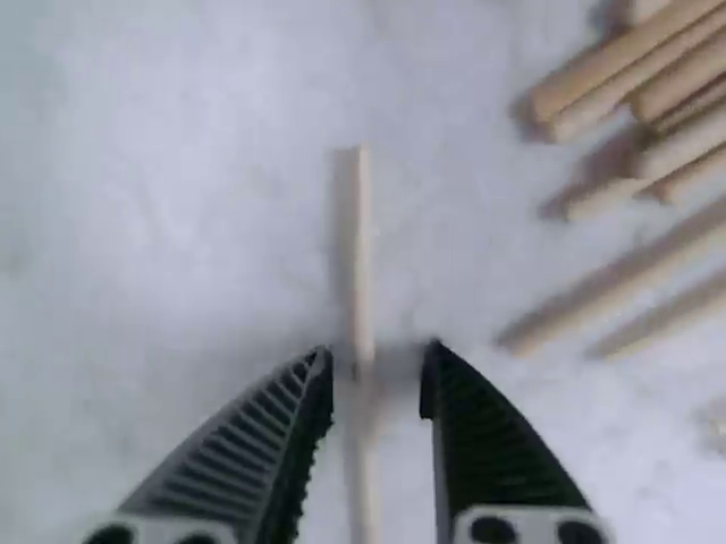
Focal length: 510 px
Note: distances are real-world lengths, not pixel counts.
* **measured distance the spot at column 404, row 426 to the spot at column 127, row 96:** 105 mm
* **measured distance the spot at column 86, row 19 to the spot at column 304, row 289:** 75 mm
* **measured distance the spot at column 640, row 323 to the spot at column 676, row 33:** 64 mm
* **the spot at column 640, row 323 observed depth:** 125 mm
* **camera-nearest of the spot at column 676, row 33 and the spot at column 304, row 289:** The spot at column 676, row 33
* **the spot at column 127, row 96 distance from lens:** 113 mm
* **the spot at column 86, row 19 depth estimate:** 109 mm
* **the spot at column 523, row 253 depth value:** 121 mm
